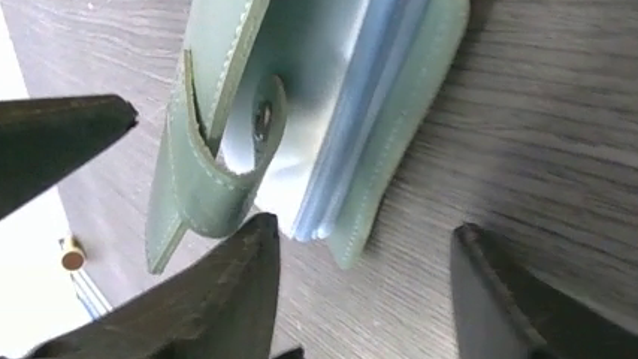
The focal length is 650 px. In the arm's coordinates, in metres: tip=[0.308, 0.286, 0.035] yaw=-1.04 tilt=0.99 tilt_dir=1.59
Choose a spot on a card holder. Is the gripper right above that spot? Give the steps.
Card holder: at (332, 3)
Where the gripper would land: (431, 205)
Error right in the picture: about -0.015 m
Error up in the picture: about 0.050 m
Picture right, in the arm's axes = (cos(yaw), sin(yaw)) = (cos(-1.04), sin(-1.04)) = (0.506, -0.862)
Picture up, in the arm's axes = (-sin(yaw), cos(yaw)) = (0.862, 0.506)
Move = error right * picture right + error up * picture up = -0.015 * (0.506, -0.862) + 0.050 * (0.862, 0.506) = (0.036, 0.038) m
Target = tip + move = (0.308, 0.286) + (0.036, 0.038) = (0.344, 0.324) m
Length of the move = sqrt(0.036^2 + 0.038^2) = 0.052 m
Lined up (within 0.02 m)? 0.052 >= 0.02, so no
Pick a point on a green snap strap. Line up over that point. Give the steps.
Green snap strap: at (203, 195)
Where the gripper would land: (431, 205)
Error right in the picture: about -0.018 m
Error up in the picture: about 0.012 m
Picture right, in the arm's axes = (cos(yaw), sin(yaw)) = (cos(-1.04), sin(-1.04)) = (0.506, -0.862)
Picture up, in the arm's axes = (-sin(yaw), cos(yaw)) = (0.862, 0.506)
Move = error right * picture right + error up * picture up = -0.018 * (0.506, -0.862) + 0.012 * (0.862, 0.506) = (0.001, 0.022) m
Target = tip + move = (0.308, 0.286) + (0.001, 0.022) = (0.309, 0.308) m
Length of the move = sqrt(0.001^2 + 0.022^2) = 0.022 m
Lined up before moving (within 0.02 m)? 0.022 >= 0.02, so no
